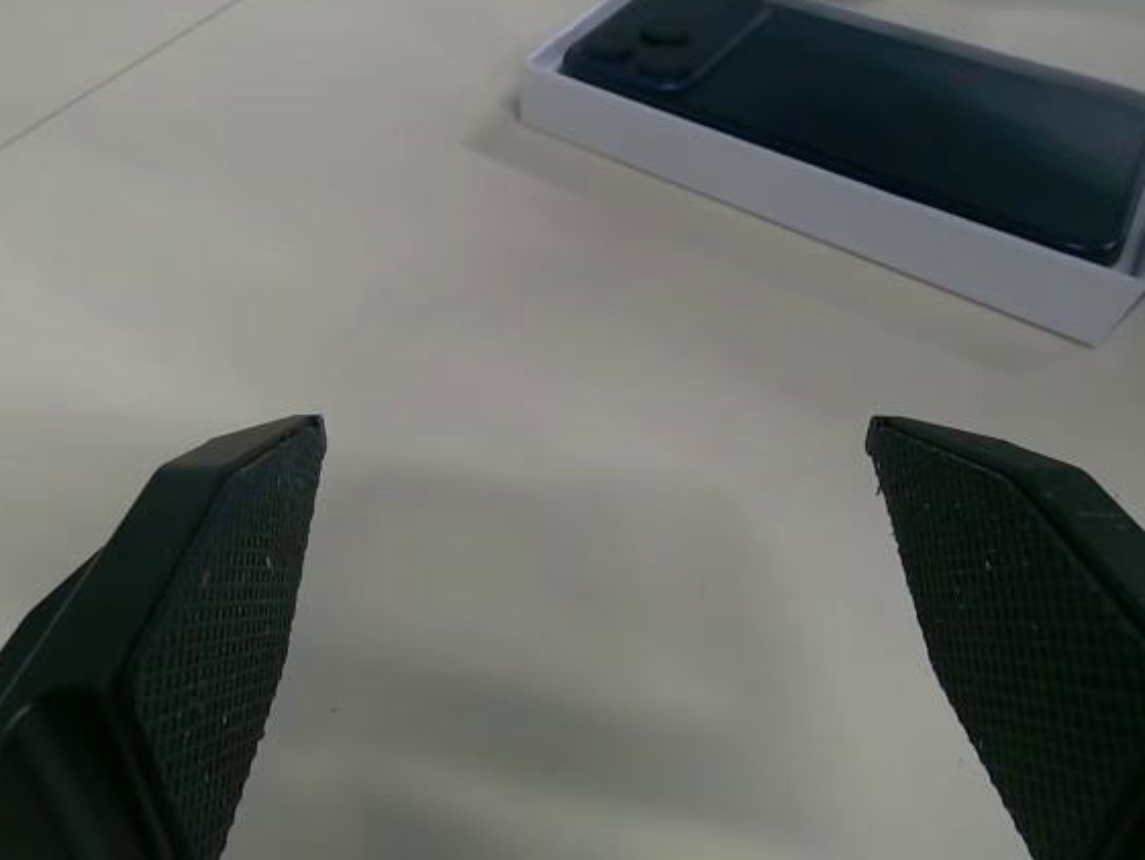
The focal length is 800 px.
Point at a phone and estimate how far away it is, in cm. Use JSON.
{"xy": [1039, 154], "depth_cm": 21.0}
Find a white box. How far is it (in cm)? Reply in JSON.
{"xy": [1070, 297], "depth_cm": 18.7}
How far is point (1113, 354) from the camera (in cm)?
18.8
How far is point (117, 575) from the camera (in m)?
0.064
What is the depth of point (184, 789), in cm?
6.3
